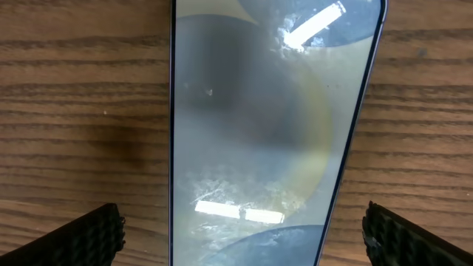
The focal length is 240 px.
How far should the hand move laterally to line up with the phone at pixel column 273, row 58? Answer in cm. Just the number. Positive means right. Answer: 1.5
How far in front of the end effector tip, along its axis, is the phone at pixel column 273, row 58? Answer in cm. Just the number. Answer: 2.6
